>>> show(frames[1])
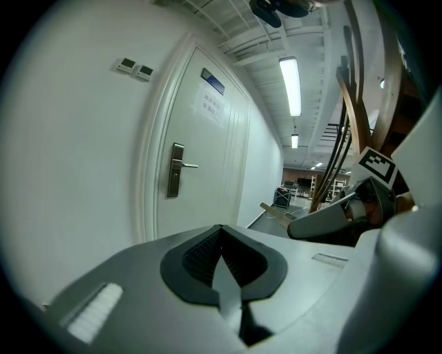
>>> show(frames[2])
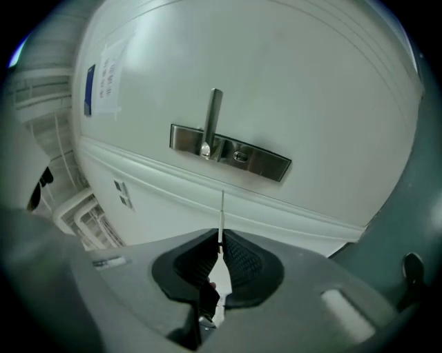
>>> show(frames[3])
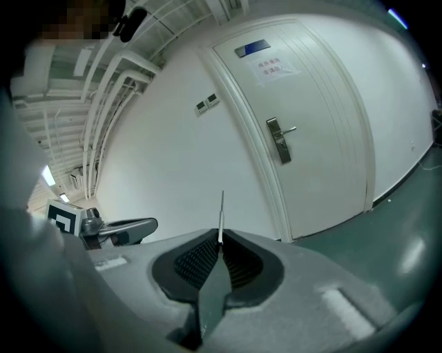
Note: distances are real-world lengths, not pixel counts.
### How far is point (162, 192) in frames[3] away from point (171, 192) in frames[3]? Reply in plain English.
Close to 0.144 m.

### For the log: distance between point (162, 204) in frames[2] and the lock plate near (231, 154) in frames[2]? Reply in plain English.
0.346 m or so.

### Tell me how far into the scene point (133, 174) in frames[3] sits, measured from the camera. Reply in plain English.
Somewhere near 1.194 m.

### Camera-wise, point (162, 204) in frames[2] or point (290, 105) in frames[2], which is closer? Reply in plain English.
Point (290, 105) in frames[2] sits closer.

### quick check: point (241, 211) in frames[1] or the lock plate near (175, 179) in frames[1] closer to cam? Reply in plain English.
Looks like the lock plate near (175, 179) in frames[1].

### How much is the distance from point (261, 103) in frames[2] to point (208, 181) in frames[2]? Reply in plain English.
I get 0.234 m.

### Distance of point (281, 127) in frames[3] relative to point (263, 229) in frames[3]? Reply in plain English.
That's roughly 0.876 m.

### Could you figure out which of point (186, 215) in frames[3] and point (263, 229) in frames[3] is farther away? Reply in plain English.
Point (186, 215) in frames[3] is the more distant one.

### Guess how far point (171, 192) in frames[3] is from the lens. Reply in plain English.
The depth is 1.052 m.

